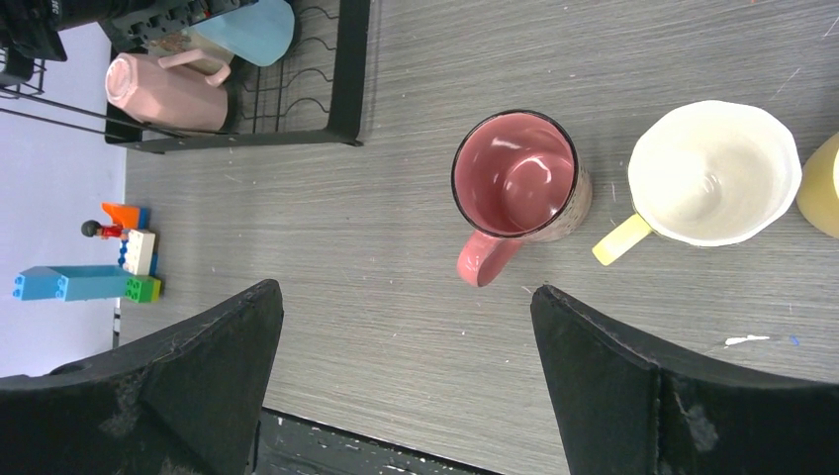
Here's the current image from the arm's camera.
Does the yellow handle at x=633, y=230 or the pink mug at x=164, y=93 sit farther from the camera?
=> The pink mug is more distant.
